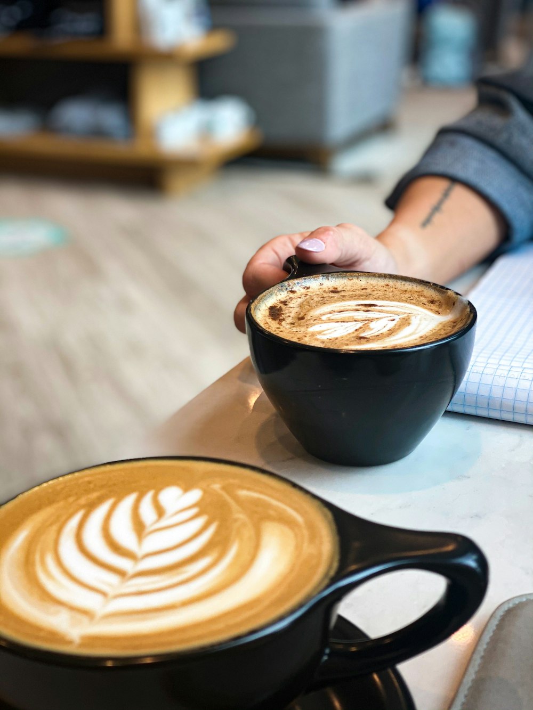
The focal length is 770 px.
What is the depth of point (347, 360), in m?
0.368
